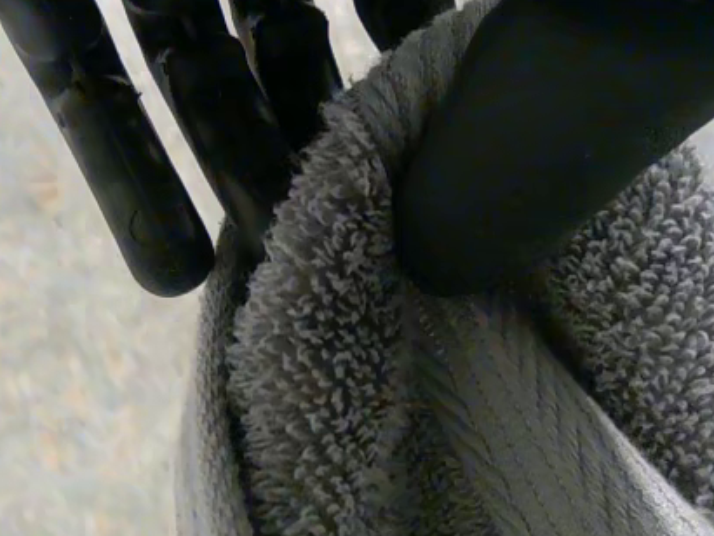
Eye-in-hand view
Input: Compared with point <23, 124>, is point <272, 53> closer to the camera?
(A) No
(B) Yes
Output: B
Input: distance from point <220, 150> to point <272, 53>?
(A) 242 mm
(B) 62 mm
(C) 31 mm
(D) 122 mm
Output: C
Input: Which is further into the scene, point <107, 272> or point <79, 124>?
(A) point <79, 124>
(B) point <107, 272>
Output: B
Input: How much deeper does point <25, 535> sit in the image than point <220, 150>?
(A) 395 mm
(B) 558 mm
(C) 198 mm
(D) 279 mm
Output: B
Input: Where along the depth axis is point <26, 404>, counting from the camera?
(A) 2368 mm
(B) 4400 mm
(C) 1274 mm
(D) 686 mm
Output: D
